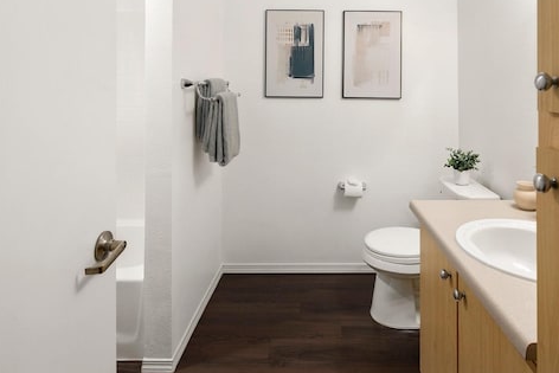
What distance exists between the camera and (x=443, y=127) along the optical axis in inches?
132

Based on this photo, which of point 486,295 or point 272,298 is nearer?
point 486,295

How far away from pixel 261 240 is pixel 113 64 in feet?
8.34

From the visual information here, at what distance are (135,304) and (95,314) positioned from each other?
1.40m

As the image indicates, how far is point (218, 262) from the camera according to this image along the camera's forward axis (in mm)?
3422

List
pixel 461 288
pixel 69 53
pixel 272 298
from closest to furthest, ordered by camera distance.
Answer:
pixel 69 53 → pixel 461 288 → pixel 272 298

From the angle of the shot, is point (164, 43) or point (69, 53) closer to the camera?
point (69, 53)

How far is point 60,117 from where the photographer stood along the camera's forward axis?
888mm

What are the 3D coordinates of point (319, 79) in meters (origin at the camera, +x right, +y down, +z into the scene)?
(0.30, -0.79, 3.37)

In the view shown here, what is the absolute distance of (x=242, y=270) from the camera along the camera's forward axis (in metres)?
3.56

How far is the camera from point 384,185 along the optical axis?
3.43m

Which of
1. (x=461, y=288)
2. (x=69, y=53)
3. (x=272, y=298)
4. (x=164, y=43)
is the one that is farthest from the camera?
(x=272, y=298)

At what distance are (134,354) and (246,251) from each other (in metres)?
1.31

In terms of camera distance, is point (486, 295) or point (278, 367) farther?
point (278, 367)

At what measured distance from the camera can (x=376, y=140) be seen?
3392 mm

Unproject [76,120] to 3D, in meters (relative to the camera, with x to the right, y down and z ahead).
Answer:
(-0.40, -0.13, 0.95)

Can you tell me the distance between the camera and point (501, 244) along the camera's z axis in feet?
5.19

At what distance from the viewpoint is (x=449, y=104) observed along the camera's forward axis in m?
3.32

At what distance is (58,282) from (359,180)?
274 centimetres

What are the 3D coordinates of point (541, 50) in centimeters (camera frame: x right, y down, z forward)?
(45, -23, 75)

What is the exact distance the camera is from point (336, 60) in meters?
3.35

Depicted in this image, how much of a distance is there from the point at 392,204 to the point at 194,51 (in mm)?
1807

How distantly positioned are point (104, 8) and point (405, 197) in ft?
9.08
